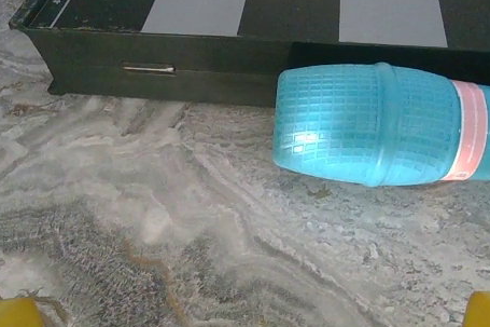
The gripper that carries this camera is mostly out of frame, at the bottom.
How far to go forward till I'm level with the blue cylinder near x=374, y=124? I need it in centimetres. 6.2
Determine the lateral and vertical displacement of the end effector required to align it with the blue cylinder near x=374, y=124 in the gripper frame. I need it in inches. 1.6 to the right, then 0.9 up
